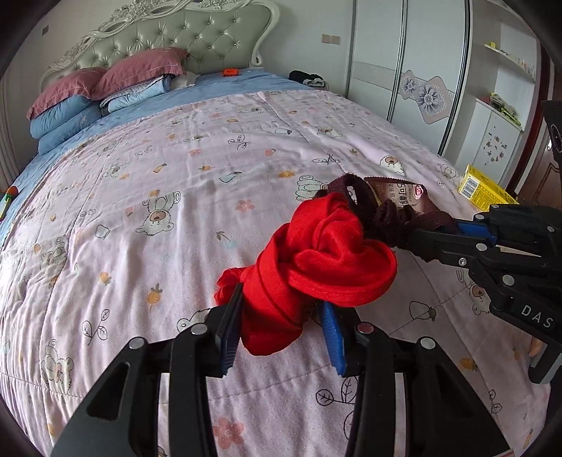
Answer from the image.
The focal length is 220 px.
Along the camera's viewing axis, pixel (239, 181) is 8.9 in out.
Relative to the camera, pixel (238, 217) sits at a depth of 7.4 in.
Pixel (282, 239) lies at a distance from pixel (238, 217) of about 3.9 in.
Of the two, pixel (248, 207) and pixel (282, 239), the farther is pixel (248, 207).
Pixel (173, 157) sits 10.9 in from the camera.
From the lens, pixel (176, 340) is about 2.7 in away.
The scene depth at pixel (278, 204) is 7.8 in.
A string stretched from pixel (248, 207) to pixel (176, 340) would measure 5.7 in.
